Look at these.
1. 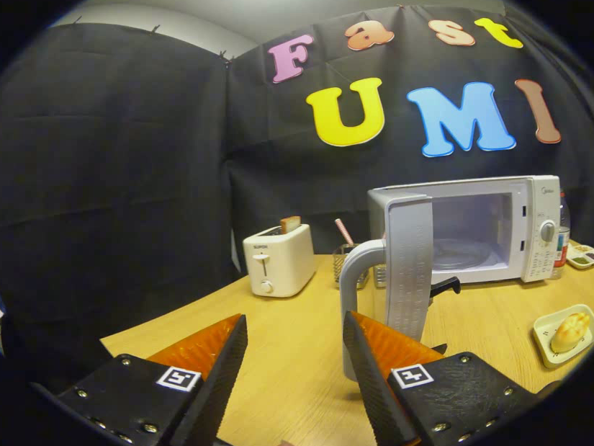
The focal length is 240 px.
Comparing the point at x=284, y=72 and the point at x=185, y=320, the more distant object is the point at x=284, y=72.
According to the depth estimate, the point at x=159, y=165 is 75cm from the camera.
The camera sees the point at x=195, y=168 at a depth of 88cm.
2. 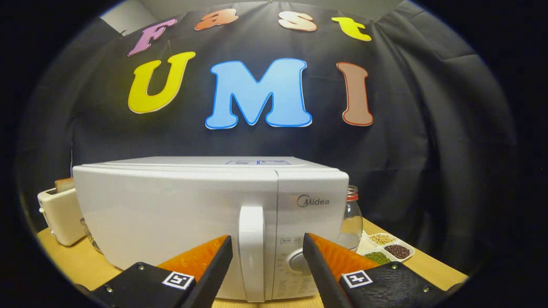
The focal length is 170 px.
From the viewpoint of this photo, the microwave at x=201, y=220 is 14cm away.
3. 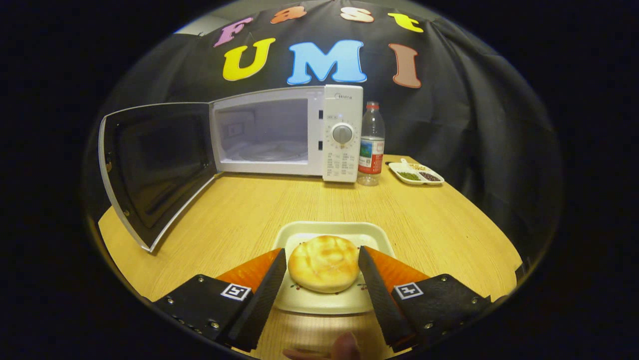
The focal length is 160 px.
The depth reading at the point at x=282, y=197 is 33cm.
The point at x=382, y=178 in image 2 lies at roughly 55cm from the camera.
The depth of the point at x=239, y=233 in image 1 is 106cm.
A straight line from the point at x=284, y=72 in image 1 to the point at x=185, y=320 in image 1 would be 115cm long.
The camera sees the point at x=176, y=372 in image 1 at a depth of 6cm.
